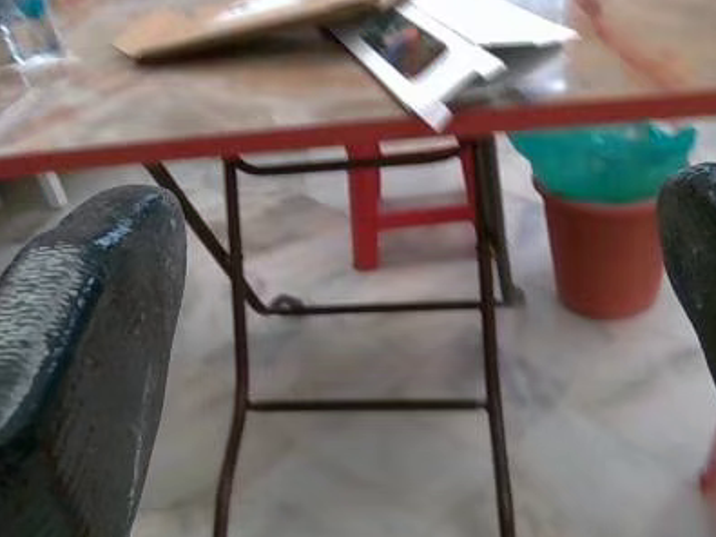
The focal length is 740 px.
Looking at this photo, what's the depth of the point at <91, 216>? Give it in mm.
82 mm

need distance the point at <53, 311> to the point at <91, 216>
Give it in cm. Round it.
2 cm

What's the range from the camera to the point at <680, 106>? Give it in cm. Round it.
44 cm

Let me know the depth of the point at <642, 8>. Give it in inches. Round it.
23 in

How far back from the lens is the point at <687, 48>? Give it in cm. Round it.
50 cm

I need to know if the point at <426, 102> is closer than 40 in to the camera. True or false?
true

